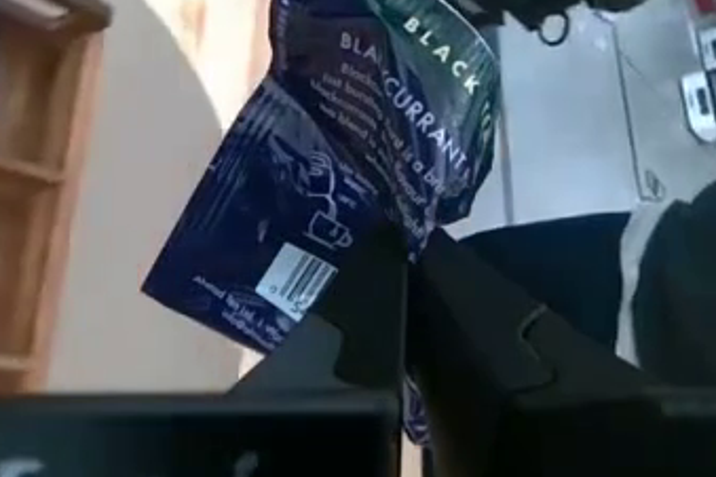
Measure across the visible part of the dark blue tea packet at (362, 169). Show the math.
Actual size ≈ 4.0 cm
Opposite edges: (241, 114), (464, 215)
Apparent size = √((464 - 241)² + (215 - 114)²) = 245 px
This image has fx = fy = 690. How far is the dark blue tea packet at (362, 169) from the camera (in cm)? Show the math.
Depth = focal length · actual size / apparent size = 690 · 4.0 / 245 = 11.3 cm
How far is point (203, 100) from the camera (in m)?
0.436
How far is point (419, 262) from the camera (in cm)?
9.2
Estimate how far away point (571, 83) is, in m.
3.134
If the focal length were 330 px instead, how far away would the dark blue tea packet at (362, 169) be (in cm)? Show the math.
Depth = focal length · actual size / apparent size = 330 · 4.0 / 245 = 5.4 cm
